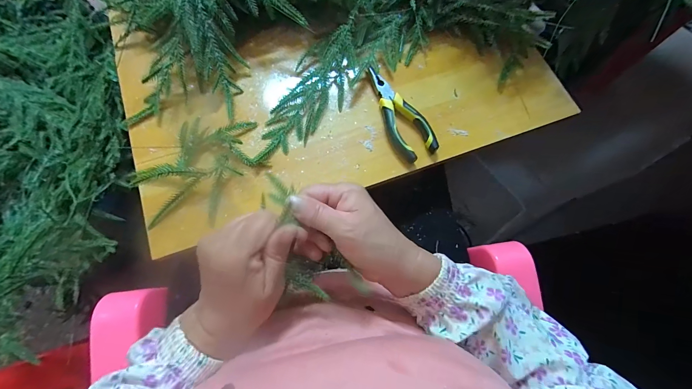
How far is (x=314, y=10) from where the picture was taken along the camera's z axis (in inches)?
16.93

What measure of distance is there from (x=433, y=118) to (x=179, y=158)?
33.2 centimetres

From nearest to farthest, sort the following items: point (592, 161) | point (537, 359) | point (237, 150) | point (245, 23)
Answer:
point (537, 359), point (237, 150), point (245, 23), point (592, 161)

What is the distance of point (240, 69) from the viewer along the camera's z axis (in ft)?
1.359

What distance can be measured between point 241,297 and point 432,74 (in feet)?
1.279

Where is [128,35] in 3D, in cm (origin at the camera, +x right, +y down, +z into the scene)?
(-30.1, -22.0, 41.3)

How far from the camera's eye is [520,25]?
41.0cm

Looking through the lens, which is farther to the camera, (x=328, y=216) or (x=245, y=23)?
(x=245, y=23)

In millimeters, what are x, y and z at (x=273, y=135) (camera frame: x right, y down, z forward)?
(-94, -76, 385)

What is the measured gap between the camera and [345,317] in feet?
0.862

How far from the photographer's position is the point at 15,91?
53.5 cm

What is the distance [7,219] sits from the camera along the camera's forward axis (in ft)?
1.757

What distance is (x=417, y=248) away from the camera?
0.244 meters

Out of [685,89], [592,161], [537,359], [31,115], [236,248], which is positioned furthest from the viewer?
[592,161]

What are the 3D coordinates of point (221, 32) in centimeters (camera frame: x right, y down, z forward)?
(-16.0, -20.9, 38.5)

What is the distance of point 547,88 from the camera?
1.446ft

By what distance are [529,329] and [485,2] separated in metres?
0.417

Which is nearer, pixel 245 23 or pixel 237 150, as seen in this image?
pixel 237 150

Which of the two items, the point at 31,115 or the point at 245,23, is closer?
the point at 245,23

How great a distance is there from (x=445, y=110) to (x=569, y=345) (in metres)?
0.299

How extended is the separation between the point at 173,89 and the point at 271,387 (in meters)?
0.360

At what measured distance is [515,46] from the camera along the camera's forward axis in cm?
43.2
